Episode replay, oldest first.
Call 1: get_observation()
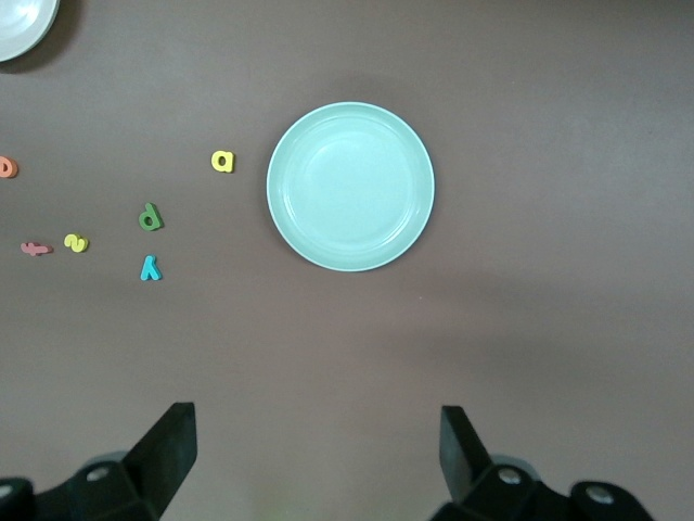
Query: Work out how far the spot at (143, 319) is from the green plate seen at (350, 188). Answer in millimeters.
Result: 330 mm
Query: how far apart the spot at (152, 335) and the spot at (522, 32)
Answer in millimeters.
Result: 602 mm
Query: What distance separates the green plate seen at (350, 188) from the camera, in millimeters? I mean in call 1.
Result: 513 mm
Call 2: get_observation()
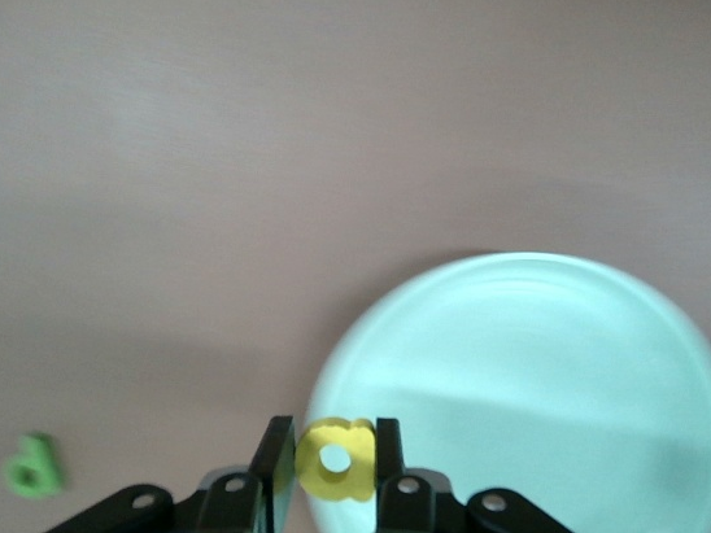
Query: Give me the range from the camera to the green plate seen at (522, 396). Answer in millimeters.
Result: 249 mm
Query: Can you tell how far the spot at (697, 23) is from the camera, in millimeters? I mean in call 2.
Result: 236 mm
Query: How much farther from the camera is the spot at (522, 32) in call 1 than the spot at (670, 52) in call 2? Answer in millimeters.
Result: 244 mm
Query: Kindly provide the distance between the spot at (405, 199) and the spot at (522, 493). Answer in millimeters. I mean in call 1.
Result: 437 mm
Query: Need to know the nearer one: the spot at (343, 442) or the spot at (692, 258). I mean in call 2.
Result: the spot at (343, 442)
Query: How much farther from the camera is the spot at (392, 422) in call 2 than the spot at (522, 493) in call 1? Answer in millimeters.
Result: 55 mm
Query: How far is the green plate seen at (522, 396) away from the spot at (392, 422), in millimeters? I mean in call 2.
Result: 121 mm
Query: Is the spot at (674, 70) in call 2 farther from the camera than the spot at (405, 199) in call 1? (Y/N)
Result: N
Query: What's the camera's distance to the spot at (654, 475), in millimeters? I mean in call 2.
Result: 244 mm
